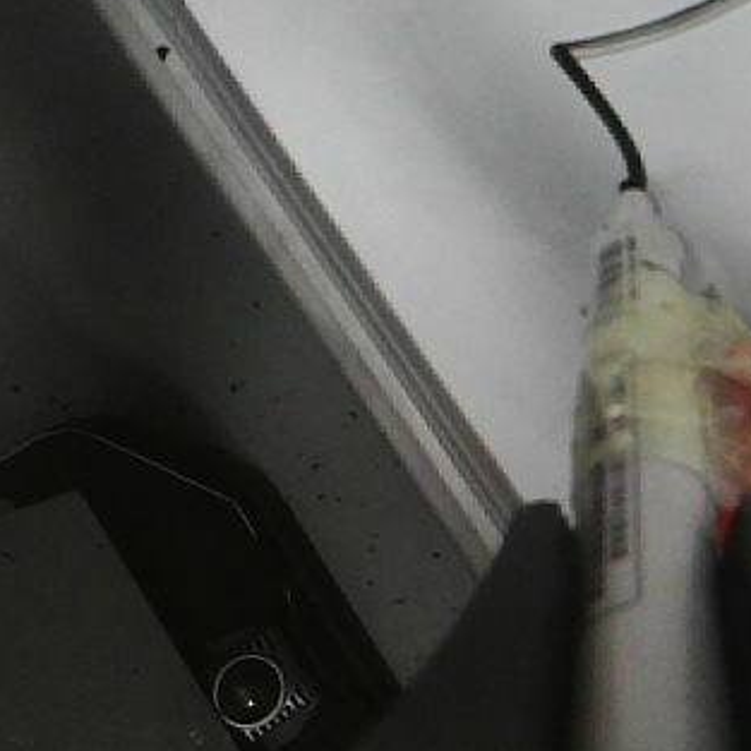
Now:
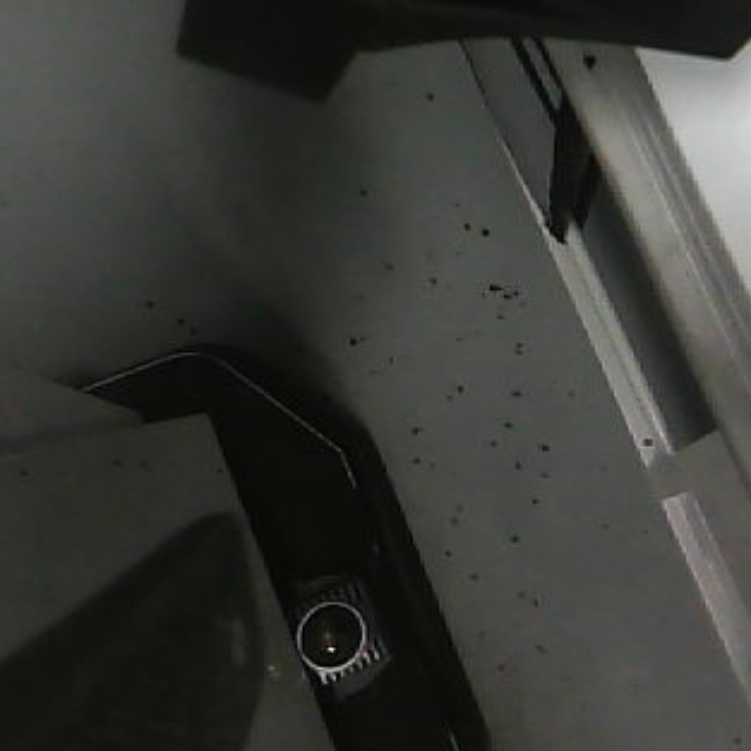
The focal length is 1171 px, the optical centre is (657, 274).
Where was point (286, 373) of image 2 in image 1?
[171, 433]
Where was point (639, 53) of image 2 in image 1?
[203, 27]
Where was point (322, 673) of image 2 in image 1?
[247, 729]
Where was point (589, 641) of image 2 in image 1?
hidden
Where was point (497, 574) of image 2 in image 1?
[426, 593]
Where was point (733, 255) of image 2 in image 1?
[343, 232]
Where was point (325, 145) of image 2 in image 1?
[169, 194]
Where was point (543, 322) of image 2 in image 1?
hidden
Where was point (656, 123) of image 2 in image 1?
[242, 106]
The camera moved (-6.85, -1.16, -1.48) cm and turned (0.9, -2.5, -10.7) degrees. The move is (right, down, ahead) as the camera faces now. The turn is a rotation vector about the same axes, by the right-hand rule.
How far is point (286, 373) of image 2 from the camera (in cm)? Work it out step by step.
In image 1: (171, 433)
Lens distortion: small
With the camera's turn undone = (171, 433) rotated by (-0.9, 2.5, 10.7) degrees = (207, 362)
Disparity in x = 207 - 286 = -79 px
Pixels from centre = 207 - 657 = -450 px
Depth = (focal length * move right - pixels from centre * move ahead) / disparity = (1171 * (-6.85) - (-450) * (-1.48)) / (-79) = (-8021.35 - 666) / (-79) = -8687.35 / (-79) = 110.0 cm
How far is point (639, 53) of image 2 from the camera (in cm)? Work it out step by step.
In image 1: (203, 27)
Lens distortion: small
With the camera's turn undone = (203, 27) rotated by (-0.9, 2.5, 10.7) degrees = (313, -24)
Disparity in x = 313 - 639 = -326 px
Pixels from centre = 313 - 657 = -344 px
Depth = (focal length * move right - pixels from centre * move ahead) / disparity = (1171 * (-6.85) - (-344) * (-1.48)) / (-326) = (-8021.35 - 509.12) / (-326) = -8530.47 / (-326) = 26.2 cm
